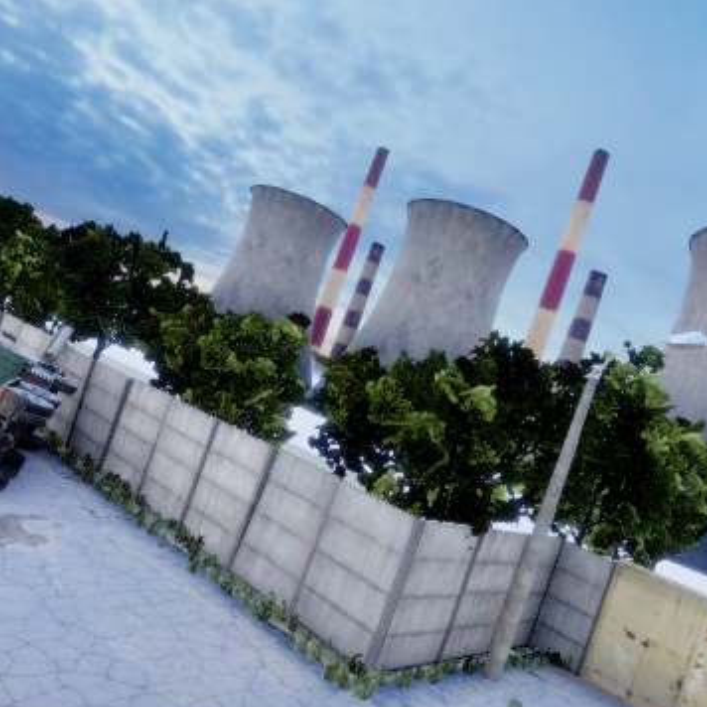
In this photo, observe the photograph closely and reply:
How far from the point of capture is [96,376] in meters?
25.6

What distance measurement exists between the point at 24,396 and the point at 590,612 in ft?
59.6

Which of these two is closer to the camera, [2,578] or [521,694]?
[2,578]

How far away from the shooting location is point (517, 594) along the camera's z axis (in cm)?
1663

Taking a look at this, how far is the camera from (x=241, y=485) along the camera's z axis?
18713 mm

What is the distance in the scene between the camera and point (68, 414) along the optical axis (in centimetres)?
2634

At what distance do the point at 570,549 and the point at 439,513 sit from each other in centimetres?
642

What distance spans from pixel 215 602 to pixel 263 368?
28.6ft

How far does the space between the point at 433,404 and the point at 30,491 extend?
1229cm

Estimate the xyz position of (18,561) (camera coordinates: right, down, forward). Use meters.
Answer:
(-7.38, 4.66, 14.24)

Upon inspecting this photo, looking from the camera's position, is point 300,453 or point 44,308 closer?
point 44,308

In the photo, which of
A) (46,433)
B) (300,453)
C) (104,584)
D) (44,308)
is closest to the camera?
(104,584)

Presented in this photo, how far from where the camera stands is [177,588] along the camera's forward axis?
51.3 feet

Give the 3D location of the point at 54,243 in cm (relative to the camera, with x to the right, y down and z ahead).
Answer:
(-1491, -539, 3283)

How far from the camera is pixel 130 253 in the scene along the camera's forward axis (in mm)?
35074

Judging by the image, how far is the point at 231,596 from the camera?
16261 mm

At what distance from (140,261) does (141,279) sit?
4.75 metres

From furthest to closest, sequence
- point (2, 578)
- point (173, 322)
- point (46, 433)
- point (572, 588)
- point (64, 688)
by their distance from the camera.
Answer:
1. point (46, 433)
2. point (173, 322)
3. point (572, 588)
4. point (2, 578)
5. point (64, 688)

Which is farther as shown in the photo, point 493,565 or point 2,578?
point 493,565

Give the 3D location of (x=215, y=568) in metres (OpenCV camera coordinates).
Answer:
(-3.86, 6.15, 17.90)

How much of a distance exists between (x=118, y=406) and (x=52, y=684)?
14.7 meters

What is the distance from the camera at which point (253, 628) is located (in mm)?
14795

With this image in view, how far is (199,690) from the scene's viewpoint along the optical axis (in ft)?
37.4
